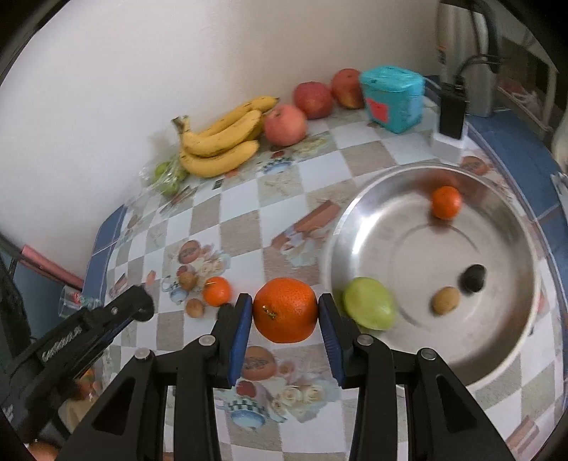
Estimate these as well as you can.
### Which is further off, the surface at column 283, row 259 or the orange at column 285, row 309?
The surface at column 283, row 259

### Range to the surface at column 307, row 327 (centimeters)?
11.3 centimetres

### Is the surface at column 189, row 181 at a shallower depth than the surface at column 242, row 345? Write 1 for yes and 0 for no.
0

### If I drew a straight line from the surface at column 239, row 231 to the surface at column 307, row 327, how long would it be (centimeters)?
20.7 centimetres

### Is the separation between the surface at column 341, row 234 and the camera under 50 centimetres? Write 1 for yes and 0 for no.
1

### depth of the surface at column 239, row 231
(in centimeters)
29.6 centimetres

